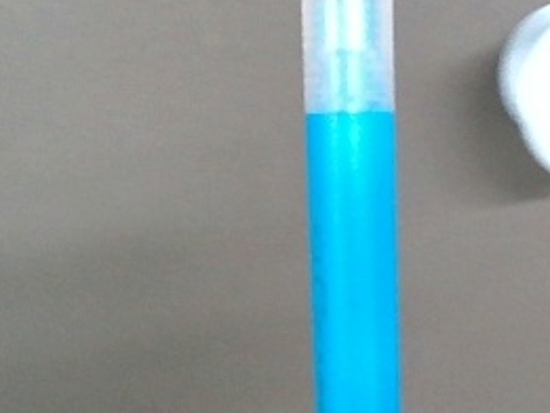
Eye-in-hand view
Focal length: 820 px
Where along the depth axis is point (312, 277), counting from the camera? around 5.5 inches
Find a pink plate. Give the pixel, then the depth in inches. no pink plate in view
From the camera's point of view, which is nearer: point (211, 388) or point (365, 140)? point (365, 140)
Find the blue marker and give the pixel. (350, 230)
